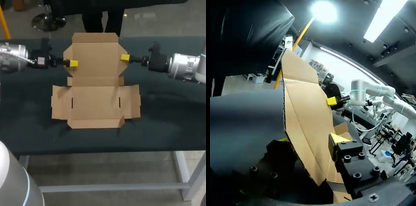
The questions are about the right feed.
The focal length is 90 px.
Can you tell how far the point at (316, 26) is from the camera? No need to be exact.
308 centimeters.

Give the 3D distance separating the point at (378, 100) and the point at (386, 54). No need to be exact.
261 centimeters.

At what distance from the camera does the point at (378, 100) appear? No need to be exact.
124 centimeters.

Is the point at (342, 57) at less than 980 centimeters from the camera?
Yes.

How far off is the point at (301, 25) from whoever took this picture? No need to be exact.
304 centimeters.

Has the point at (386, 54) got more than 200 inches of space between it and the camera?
No.

